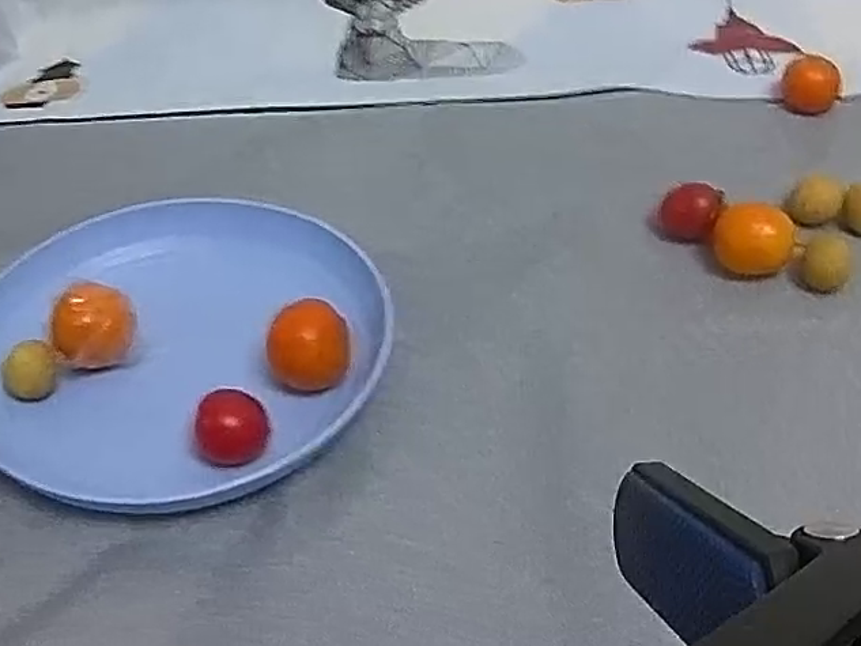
- For someone being photographed and looking back at this camera, is the red tomato at 233,419 on their left or right?
= right
- Which side of the blue plate at 203,271 do I nudge, left or right, so it ends up closer to the middle of the image?
= left
